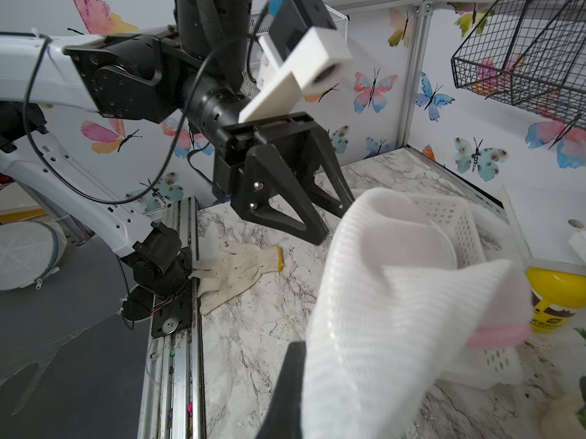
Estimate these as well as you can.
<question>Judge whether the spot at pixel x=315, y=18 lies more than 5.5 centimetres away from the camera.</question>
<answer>yep</answer>
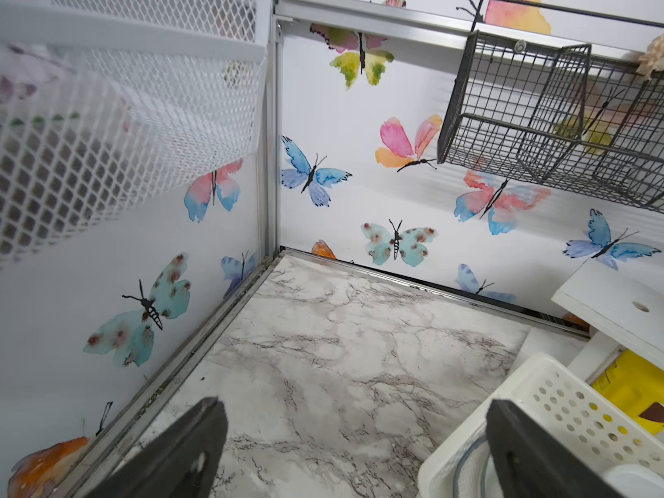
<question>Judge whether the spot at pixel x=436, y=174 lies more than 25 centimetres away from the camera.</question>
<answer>yep</answer>
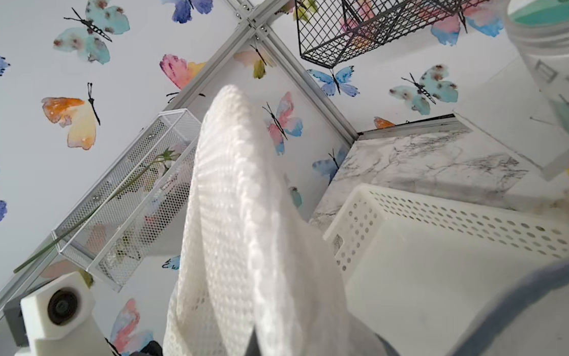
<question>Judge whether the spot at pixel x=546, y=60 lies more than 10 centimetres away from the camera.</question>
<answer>yep</answer>
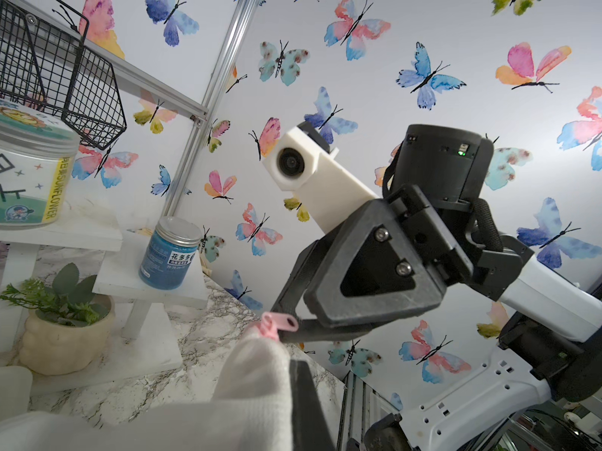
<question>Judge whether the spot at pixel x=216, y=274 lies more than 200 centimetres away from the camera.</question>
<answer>nope</answer>
